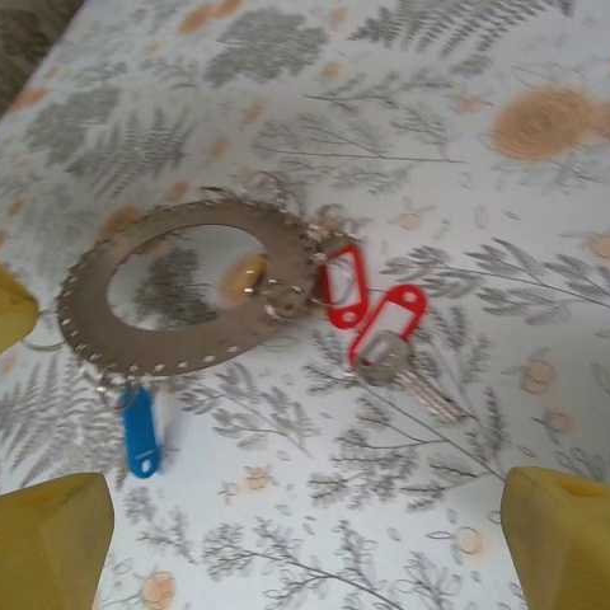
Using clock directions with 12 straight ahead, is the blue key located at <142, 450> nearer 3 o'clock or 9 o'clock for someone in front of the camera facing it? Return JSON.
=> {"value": "3 o'clock"}
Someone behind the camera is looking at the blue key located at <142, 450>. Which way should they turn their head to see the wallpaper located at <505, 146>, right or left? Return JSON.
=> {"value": "right"}
